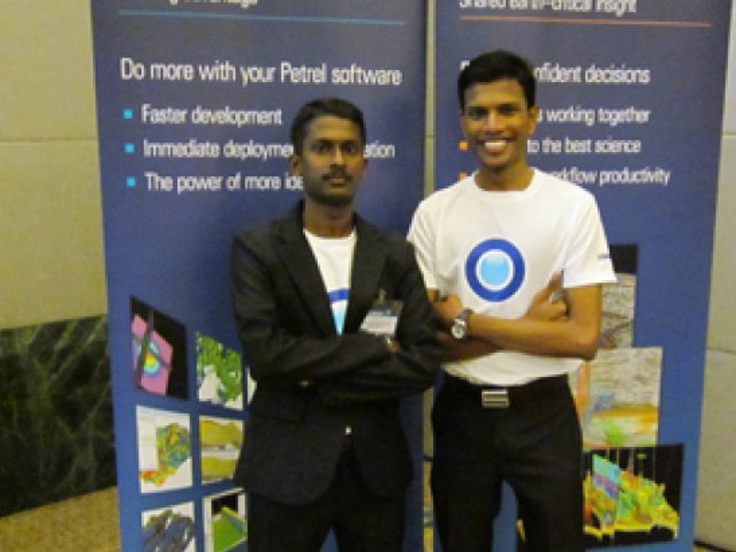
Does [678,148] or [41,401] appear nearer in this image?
[678,148]

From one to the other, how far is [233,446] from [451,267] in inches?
33.9

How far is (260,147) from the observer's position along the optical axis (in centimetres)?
226

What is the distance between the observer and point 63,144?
12.3 feet

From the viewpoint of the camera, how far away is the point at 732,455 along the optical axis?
3295mm

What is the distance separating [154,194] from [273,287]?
0.49 m

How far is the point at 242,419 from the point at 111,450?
196 centimetres

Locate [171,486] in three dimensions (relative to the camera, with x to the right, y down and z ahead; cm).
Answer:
(-56, 61, 235)

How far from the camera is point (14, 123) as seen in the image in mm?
3606

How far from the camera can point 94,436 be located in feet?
13.1

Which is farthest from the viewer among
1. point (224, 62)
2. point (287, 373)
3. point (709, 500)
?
point (709, 500)

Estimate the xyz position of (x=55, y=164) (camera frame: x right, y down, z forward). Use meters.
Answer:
(-1.41, -0.50, 3.73)

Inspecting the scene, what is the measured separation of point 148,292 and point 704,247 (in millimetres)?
1745

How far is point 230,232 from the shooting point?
2279 mm

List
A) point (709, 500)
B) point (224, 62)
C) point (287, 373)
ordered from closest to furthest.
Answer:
point (287, 373) < point (224, 62) < point (709, 500)

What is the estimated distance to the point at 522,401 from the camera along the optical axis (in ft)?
6.80

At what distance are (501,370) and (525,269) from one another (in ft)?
0.89

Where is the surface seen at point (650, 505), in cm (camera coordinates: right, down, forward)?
(98, 80, 272)

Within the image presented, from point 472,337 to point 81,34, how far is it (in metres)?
2.62

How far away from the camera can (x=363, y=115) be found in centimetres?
232

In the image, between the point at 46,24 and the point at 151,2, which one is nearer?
the point at 151,2

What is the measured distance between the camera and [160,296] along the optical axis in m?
2.26

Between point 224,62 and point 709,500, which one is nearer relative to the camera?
point 224,62
